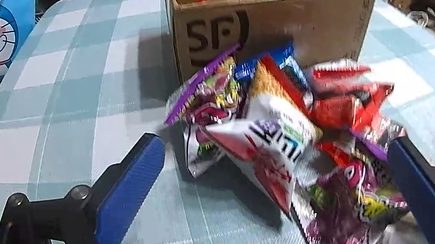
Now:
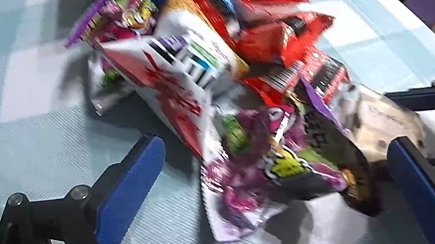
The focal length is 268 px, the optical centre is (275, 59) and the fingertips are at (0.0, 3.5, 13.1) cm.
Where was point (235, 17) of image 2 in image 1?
[309, 90]
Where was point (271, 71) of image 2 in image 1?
[342, 137]
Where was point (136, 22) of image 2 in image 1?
[227, 102]
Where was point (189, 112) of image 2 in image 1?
[280, 179]
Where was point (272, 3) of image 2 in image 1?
[340, 76]
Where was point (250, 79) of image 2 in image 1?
[324, 144]
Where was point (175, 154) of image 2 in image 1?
[263, 208]
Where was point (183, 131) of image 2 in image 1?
[275, 193]
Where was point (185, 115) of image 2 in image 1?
[277, 181]
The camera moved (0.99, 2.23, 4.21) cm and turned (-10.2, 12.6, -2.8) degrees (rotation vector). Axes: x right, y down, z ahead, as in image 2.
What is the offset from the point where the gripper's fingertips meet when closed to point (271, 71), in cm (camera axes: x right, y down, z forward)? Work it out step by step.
In image 1: (342, 137)
Lens distortion: too large to triangulate
Depth ~ 21.1 cm
Right of the camera = (x - centre x) * depth / focal length = (271 - 275) * 21.1 / 268 = -0.3 cm
Down from the camera = (y - centre y) * depth / focal length = (71 - 59) * 21.1 / 268 = 0.9 cm
From the fingertips = (right, down, depth) - fingertips = (-0.3, 0.9, 21.1) - (0.0, 3.5, 13.1) = (-0.3, -2.6, 8.0) cm
Would the fingertips close on that exact spot? no
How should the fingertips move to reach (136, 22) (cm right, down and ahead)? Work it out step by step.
In image 1: (227, 102)
Lens distortion: too large to triangulate
Depth ~ 17.8 cm
Right of the camera ~ -10.3 cm
Down from the camera ~ -2.8 cm
From the fingertips = (right, down, depth) - fingertips = (-10.3, -2.8, 17.8) - (0.0, 3.5, 13.1) = (-10.3, -6.3, 4.7) cm
Would the fingertips close on that exact spot? no
